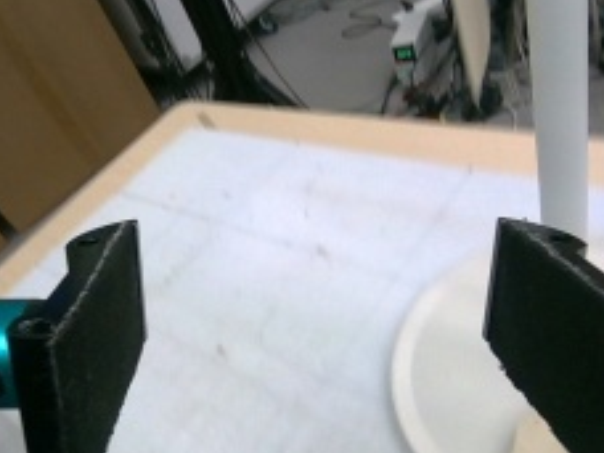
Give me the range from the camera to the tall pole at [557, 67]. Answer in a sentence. It's roughly 0.217m from the lens.
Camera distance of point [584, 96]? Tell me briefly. Depth: 0.228m.
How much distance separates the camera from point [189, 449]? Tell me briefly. Roughly 0.394m.
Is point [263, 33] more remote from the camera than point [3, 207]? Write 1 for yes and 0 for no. 1
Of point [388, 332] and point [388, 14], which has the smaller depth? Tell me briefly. Point [388, 332], I think.
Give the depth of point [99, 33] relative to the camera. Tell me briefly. About 2.048m from the camera.
